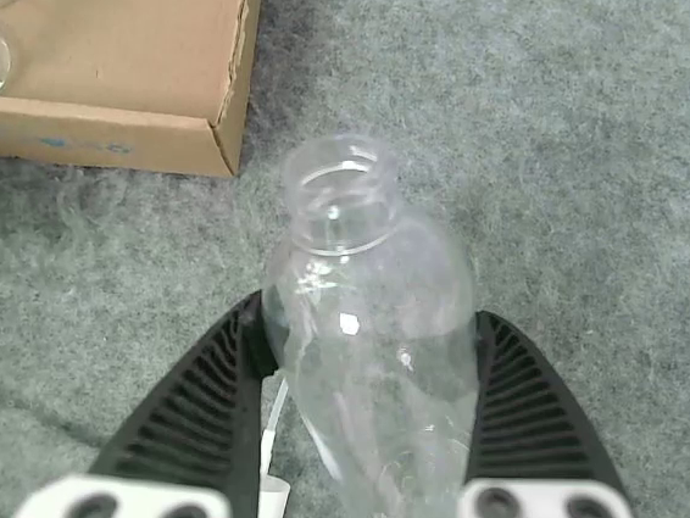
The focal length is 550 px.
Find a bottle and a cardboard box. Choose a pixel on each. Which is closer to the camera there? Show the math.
Bottle: at (368, 302), depth ~ 12.4 cm
Cardboard box: at (132, 28), depth ~ 24.7 cm
Compare the depths: 12.4 < 24.7
Closer: bottle
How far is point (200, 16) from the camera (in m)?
0.251
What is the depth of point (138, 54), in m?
0.244
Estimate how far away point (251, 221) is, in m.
0.231
